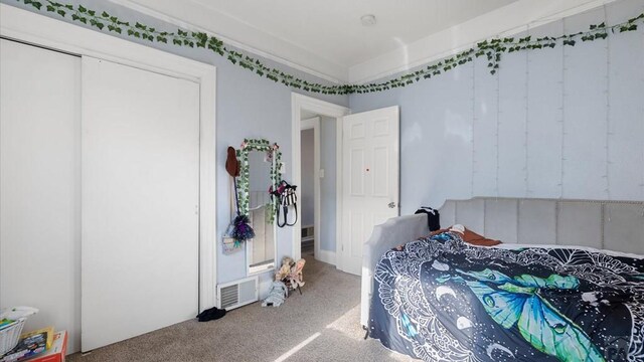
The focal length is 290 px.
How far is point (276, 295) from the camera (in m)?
2.760
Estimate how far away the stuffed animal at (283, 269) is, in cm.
294.1
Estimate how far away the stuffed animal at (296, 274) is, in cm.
298.8
